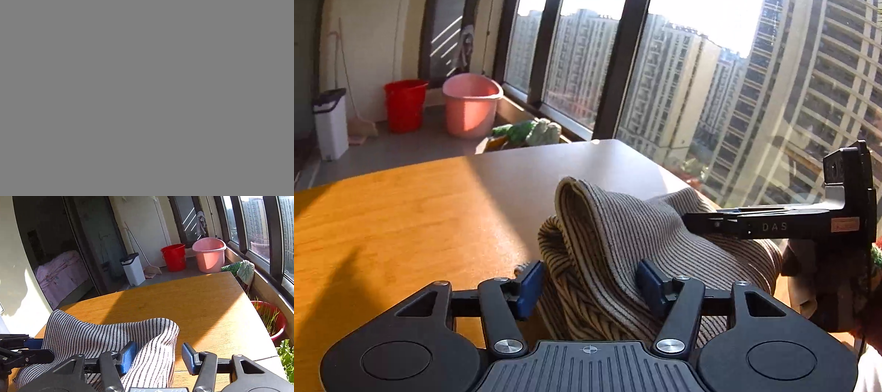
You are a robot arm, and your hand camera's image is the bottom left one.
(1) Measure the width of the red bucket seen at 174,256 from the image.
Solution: 0.29 m
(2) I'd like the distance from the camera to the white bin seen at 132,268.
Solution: 1.81 m
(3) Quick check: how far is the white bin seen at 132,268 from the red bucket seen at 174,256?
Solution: 0.57 m
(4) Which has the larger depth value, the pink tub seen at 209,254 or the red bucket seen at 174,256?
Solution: the red bucket
